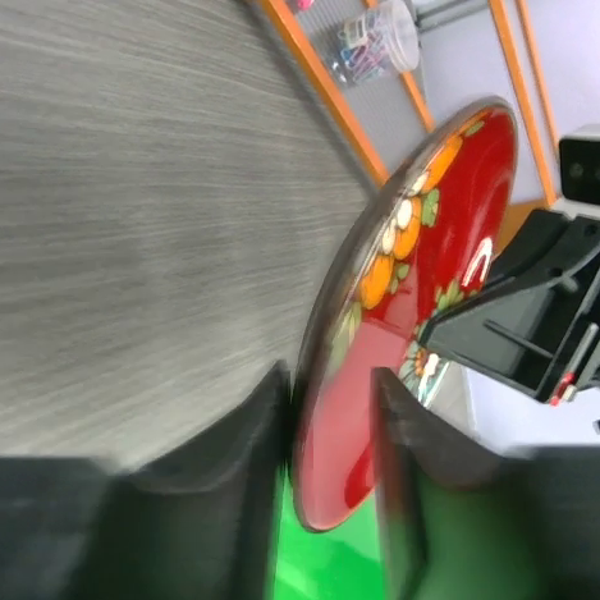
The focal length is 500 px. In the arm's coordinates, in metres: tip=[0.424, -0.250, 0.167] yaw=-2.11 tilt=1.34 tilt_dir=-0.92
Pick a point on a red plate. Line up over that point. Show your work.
Red plate: at (416, 252)
Going straight down, the gripper lands at: (57, 394)
Gap right in the picture ~ 0.039 m
Gap up in the picture ~ 0.048 m
Picture right, in the arm's axes = (cos(yaw), sin(yaw)) = (cos(-2.11), sin(-2.11)) = (-0.513, -0.858)
Picture up, in the arm's axes = (-sin(yaw), cos(yaw)) = (0.858, -0.513)
Move = gap right * picture right + gap up * picture up = 0.039 * (-0.513, -0.858) + 0.048 * (0.858, -0.513) = (0.021, -0.058) m
New position = tip + move = (0.424, -0.250) + (0.021, -0.058) = (0.445, -0.308) m
Distance to move = sqrt(0.021**2 + (-0.058)**2) = 0.062 m
Lined up already (within 0.02 m)? 0.062 >= 0.02, so no
